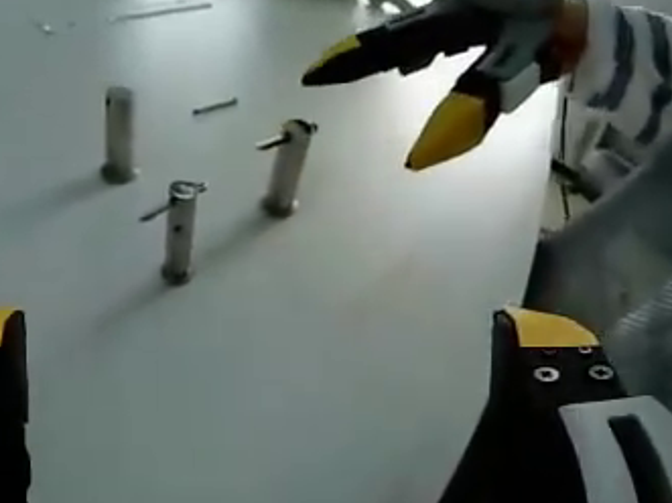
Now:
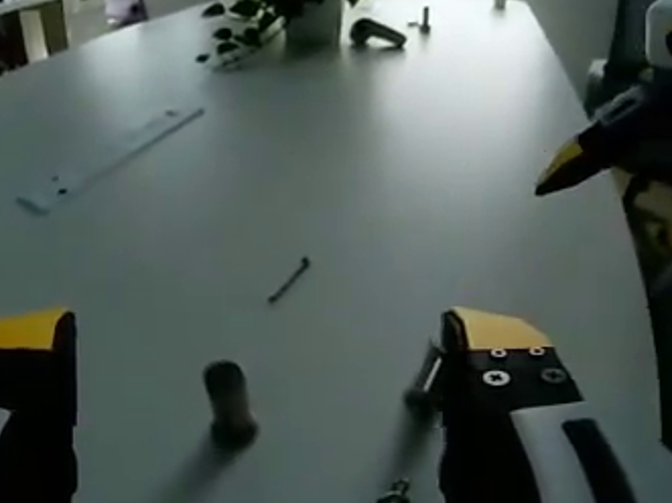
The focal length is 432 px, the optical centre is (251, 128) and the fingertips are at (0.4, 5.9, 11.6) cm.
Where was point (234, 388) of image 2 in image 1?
[126, 118]
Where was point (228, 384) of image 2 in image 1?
[123, 111]
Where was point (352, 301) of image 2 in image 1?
[257, 133]
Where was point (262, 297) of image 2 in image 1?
[189, 109]
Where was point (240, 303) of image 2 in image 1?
[172, 110]
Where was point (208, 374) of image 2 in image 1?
[108, 97]
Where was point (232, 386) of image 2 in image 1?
[125, 114]
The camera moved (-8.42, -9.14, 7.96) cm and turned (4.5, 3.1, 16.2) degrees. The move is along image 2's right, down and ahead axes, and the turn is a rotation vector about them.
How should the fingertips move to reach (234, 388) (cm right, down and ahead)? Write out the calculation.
In image 1: (126, 118)
Lens distortion: too large to triangulate
Estimated depth ≈ 17.2 cm
Right of the camera ≈ -0.8 cm
Down from the camera ≈ 12.0 cm
From the fingertips = (right, down, depth) - fingertips = (-0.8, 12.0, 17.2) - (0.4, 5.9, 11.6) = (-1.2, 6.1, 5.6) cm
Between the fingers? no
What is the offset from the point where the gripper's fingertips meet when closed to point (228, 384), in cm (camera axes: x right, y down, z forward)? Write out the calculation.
In image 1: (123, 111)
Lens distortion: too large to triangulate
Estimated depth ≈ 17.3 cm
Right of the camera ≈ -1.1 cm
Down from the camera ≈ 11.8 cm
From the fingertips = (right, down, depth) - fingertips = (-1.1, 11.8, 17.3) - (0.4, 5.9, 11.6) = (-1.5, 5.9, 5.7) cm
Between the fingers? no
